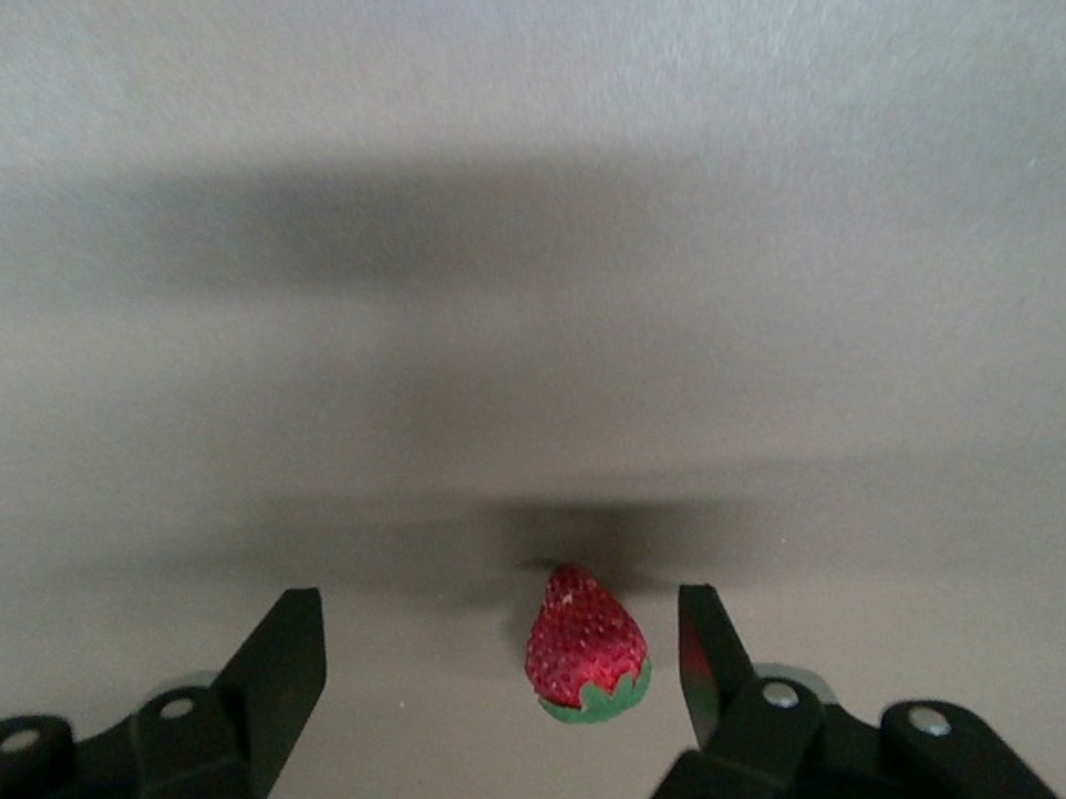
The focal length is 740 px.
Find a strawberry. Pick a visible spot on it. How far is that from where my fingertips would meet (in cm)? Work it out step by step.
Where the fingertips would meet: at (501, 614), depth ≈ 16.4 cm
Strawberry: at (589, 667), depth ≈ 16.0 cm
Forward = object depth − fingertip depth = 16.0 − 16.4 = -0.4 cm
Right of the fingertips ≈ 2.0 cm
Down from the fingertips ≈ 1.1 cm
Total distance = √(forward² + right² + down²) = √((-0.4)² + 2.0² + 1.1²) = 2.3 cm
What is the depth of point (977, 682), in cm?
19.5
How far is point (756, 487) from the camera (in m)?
0.18
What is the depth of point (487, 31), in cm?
15.1
